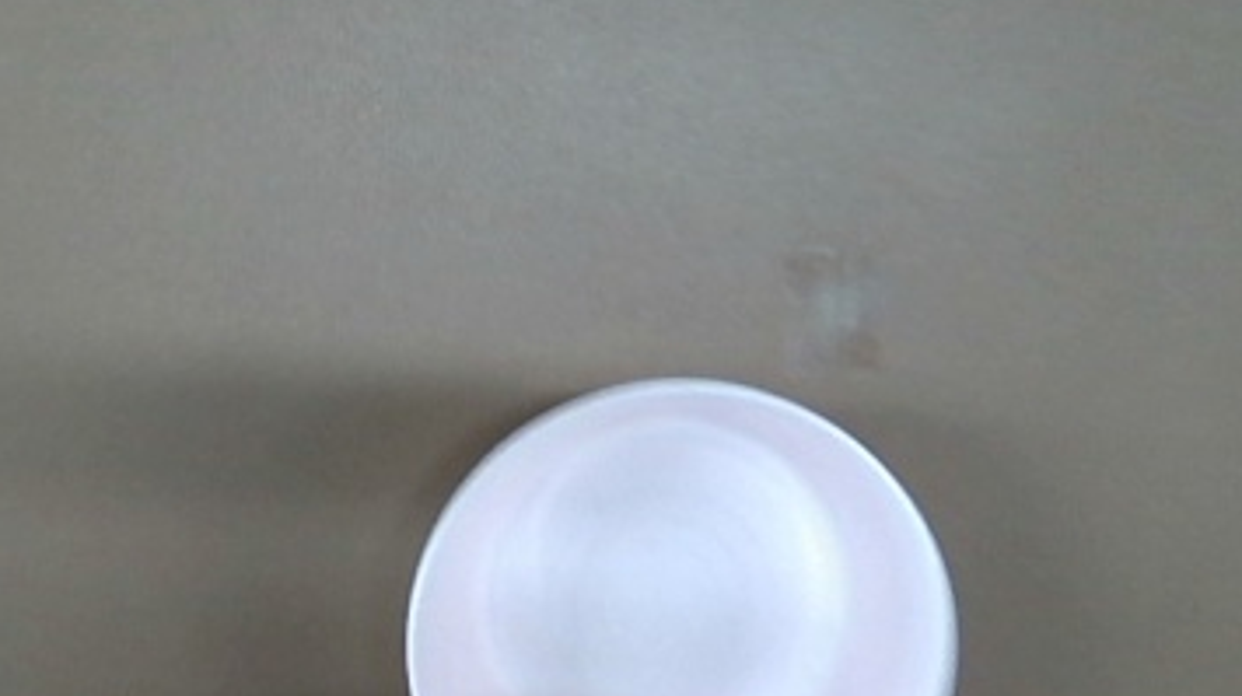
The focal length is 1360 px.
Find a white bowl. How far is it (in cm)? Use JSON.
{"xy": [680, 599], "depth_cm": 34.2}
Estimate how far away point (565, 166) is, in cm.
32.4
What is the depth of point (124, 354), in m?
0.336
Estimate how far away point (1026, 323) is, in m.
0.329
